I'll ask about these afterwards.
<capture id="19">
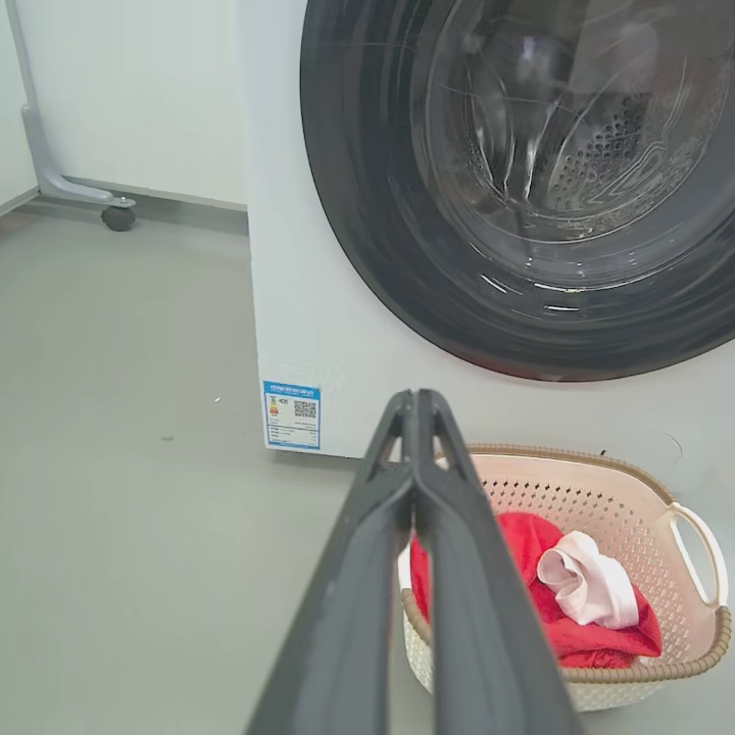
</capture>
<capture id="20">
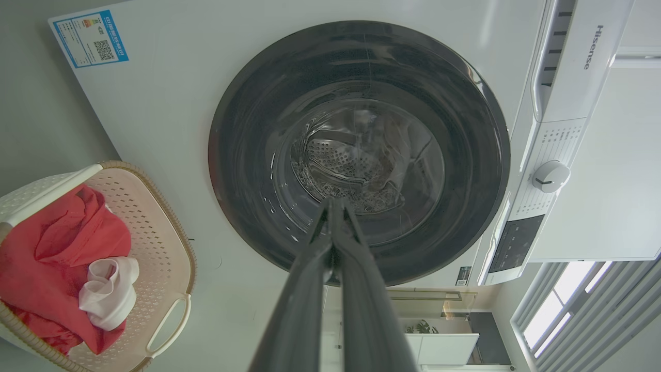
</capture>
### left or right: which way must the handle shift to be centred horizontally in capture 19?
left

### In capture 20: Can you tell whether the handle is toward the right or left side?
left

